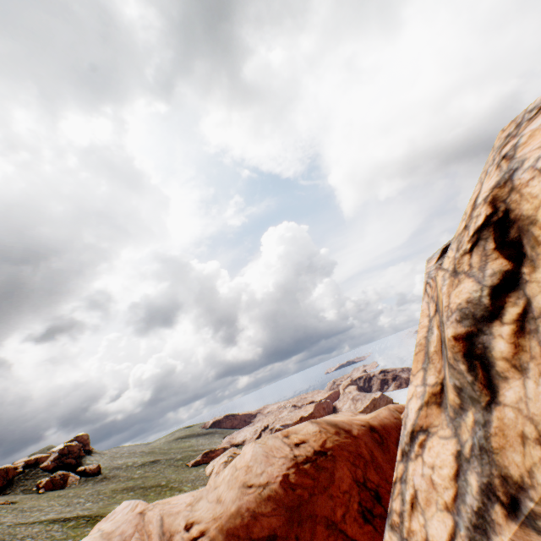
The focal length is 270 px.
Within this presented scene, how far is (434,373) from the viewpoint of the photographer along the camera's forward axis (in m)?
6.62

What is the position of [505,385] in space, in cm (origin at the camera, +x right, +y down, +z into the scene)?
(403, 197, 464)

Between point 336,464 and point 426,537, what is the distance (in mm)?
6242

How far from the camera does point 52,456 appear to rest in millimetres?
73500

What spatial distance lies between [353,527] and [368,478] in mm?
1669

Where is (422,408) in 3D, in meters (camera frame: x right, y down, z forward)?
(3.68, 3.35, 6.56)

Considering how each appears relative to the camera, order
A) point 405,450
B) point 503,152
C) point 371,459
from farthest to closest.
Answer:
point 371,459 > point 405,450 > point 503,152

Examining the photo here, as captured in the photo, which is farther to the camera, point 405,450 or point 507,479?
point 405,450

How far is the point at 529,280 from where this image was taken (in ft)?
15.0

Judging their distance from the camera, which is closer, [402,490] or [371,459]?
[402,490]

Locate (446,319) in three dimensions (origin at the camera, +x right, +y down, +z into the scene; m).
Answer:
(3.85, 1.06, 5.91)

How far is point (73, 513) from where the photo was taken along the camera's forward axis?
46.7 m

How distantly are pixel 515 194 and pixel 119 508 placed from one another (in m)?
20.8

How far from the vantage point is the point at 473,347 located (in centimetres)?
515

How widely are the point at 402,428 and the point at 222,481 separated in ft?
30.1

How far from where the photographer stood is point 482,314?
5188 millimetres

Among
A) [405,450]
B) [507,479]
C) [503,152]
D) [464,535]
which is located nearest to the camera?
[507,479]

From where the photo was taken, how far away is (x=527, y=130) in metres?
5.52

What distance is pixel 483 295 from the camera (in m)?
5.26

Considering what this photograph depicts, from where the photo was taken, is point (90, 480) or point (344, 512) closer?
point (344, 512)

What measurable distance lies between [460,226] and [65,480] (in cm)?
9681

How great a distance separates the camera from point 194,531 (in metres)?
10.4

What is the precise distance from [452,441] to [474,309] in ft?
8.74
